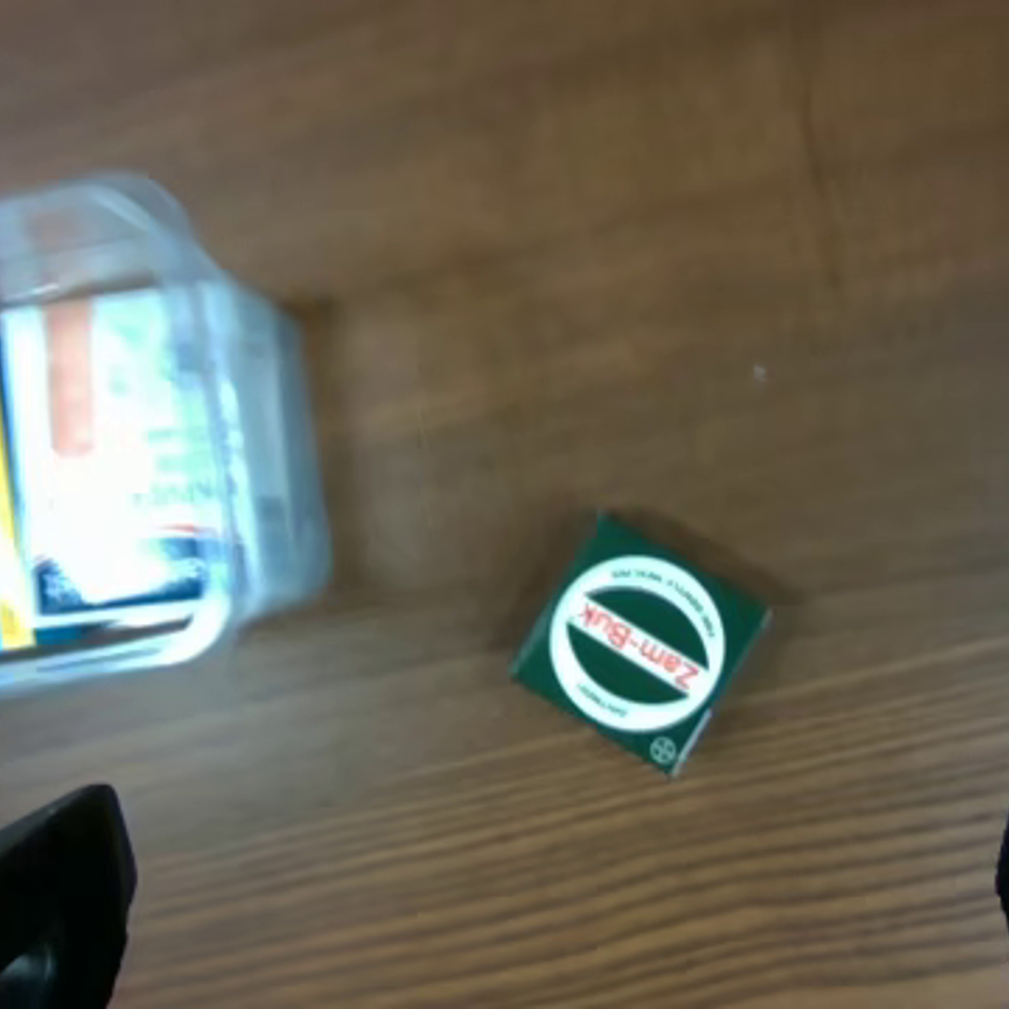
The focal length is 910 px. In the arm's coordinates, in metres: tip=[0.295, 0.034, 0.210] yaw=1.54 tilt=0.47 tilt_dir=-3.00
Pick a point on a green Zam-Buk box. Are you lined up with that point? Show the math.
Green Zam-Buk box: at (643, 634)
Where the gripper would land: (645, 631)
Error right in the picture ≈ -0.001 m
Error up in the picture ≈ -0.002 m
Picture right, in the arm's axes = (cos(yaw), sin(yaw)) = (cos(1.54), sin(1.54)) = (0.031, 1.000)
Picture up, in the arm's axes = (-sin(yaw), cos(yaw)) = (-1.000, 0.031)
Move = error right * picture right + error up * picture up = -0.001 * (0.031, 1.000) + (-0.002) * (-1.000, 0.031) = (0.002, -0.001) m
Goal = tip + move = (0.295, 0.034) + (0.002, -0.001) = (0.297, 0.033) m
Distance to move = sqrt(0.002^2 + (-0.001)^2) = 0.002 m
Lined up (within 0.02 m)? 0.002 < 0.02, so yes
